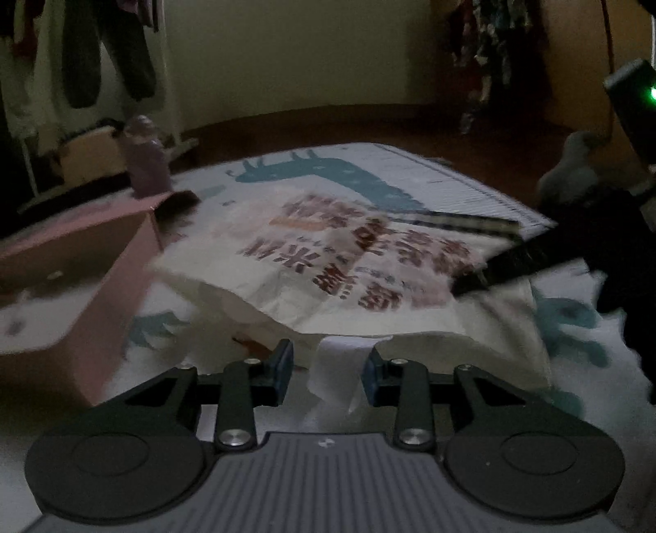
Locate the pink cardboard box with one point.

x=78, y=263

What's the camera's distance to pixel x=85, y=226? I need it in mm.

312 mm

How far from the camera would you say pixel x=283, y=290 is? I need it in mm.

187 mm

